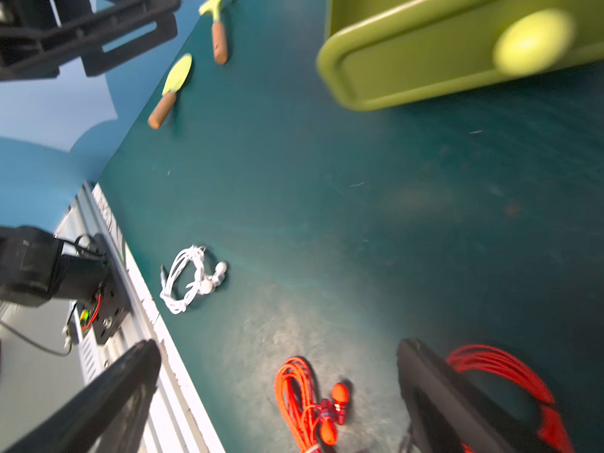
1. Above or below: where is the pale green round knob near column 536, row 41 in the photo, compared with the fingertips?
above
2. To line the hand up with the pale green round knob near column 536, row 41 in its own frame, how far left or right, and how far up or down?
11.9 cm right and 10.2 cm up
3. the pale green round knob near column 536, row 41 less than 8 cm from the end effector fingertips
no
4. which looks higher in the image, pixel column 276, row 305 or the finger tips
pixel column 276, row 305
